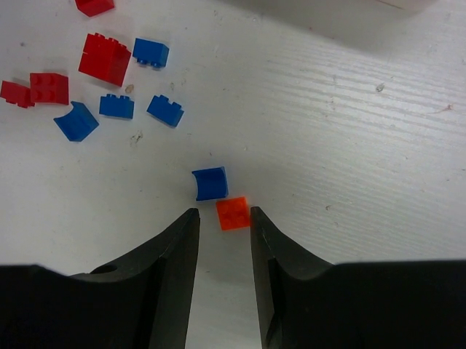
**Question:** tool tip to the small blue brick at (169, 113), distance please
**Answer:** Around 5.9 cm to the small blue brick at (169, 113).

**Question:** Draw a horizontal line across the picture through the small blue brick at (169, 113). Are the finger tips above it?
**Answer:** No.

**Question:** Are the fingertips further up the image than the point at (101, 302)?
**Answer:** Yes.

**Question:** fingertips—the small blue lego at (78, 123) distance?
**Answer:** It measures 9.5 cm.

